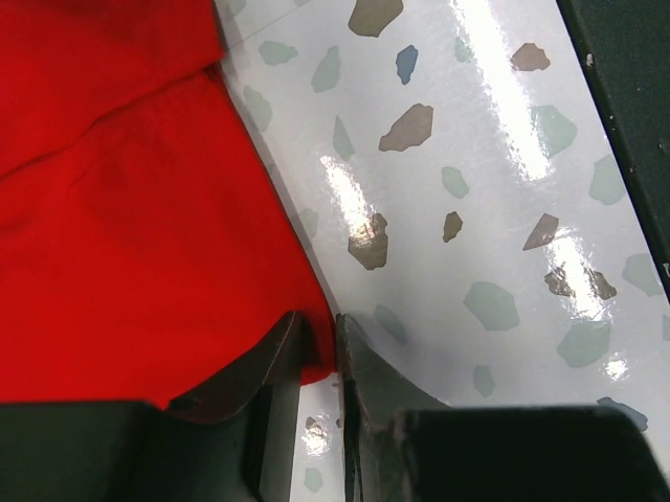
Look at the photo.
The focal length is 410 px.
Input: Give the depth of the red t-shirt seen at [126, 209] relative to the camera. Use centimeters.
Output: around 16 centimetres
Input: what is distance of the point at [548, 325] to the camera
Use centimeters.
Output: around 13 centimetres
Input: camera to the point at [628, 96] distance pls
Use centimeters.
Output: around 12 centimetres
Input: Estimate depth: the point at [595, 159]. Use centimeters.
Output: around 12 centimetres
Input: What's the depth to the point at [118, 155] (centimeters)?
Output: around 15 centimetres
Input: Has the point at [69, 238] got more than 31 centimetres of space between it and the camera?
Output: nope
